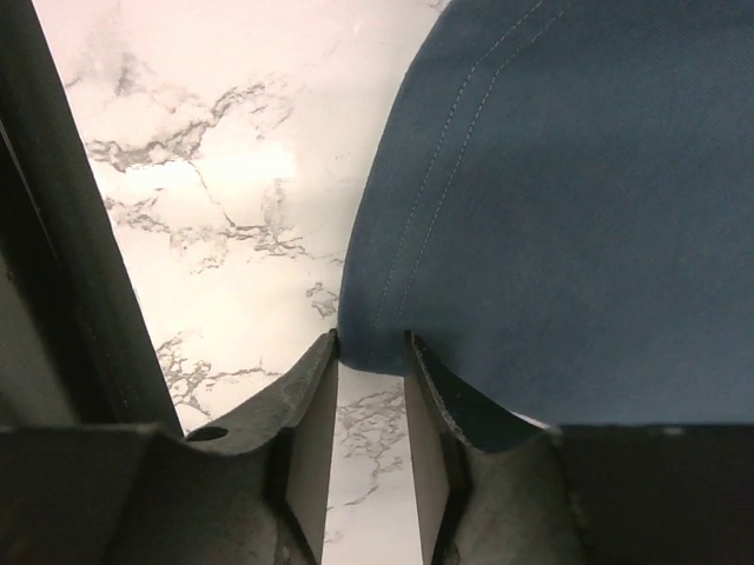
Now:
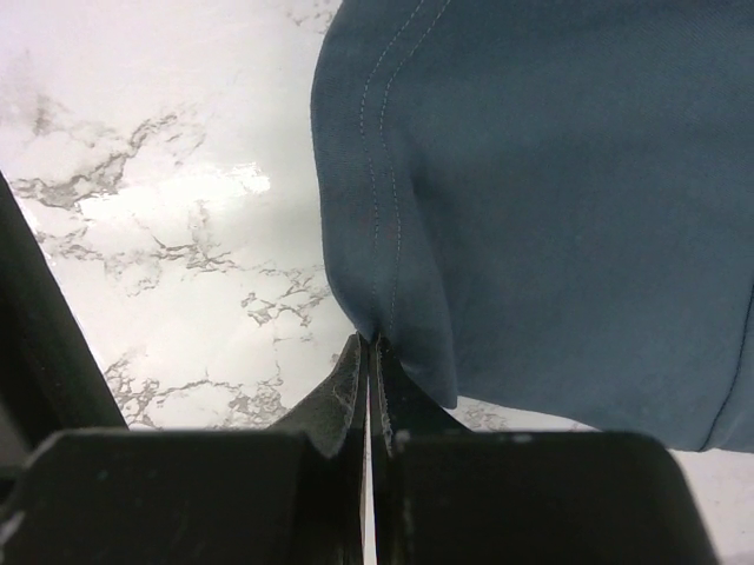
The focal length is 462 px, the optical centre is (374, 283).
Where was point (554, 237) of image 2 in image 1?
[654, 255]
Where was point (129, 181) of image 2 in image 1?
[206, 152]
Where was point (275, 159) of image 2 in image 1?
[363, 142]
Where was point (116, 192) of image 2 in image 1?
[191, 162]
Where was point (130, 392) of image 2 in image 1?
[180, 372]
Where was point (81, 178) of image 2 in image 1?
[158, 145]
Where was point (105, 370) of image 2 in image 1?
[158, 347]
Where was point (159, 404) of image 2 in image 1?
[208, 387]
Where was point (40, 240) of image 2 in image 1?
[109, 207]
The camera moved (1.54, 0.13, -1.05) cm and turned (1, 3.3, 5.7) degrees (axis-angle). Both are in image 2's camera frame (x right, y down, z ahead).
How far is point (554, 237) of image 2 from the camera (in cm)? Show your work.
Match in image 1: (654, 255)
Lens distortion: small
Corrected for the turn = (654, 255) rotated by (-1, -3.3, -5.7) degrees = (615, 238)
Disparity in x = 615 - 554 = 61 px
Pixels from centre = 615 - 374 = 241 px
Depth = (focal length × move right - pixels from centre × move ahead) / disparity = (462 × 1.54 - 241 × (-1.05)) / 61 = (711.48 - (-253.05)) / 61 = 964.53 / 61 = 15.8 cm
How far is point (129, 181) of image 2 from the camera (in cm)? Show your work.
Match in image 1: (206, 152)
Lens distortion: small
Corrected for the turn = (206, 152) rotated by (-1, -3.3, -5.7) degrees = (164, 177)
Disparity in x = 164 - 129 = 35 px
Pixels from centre = 164 - 374 = -210 px
Depth = (focal length × move right - pixels from centre × move ahead) / disparity = (462 × 1.54 - (-210) × (-1.05)) / 35 = (711.48 - 220.5) / 35 = 490.98 / 35 = 14.0 cm
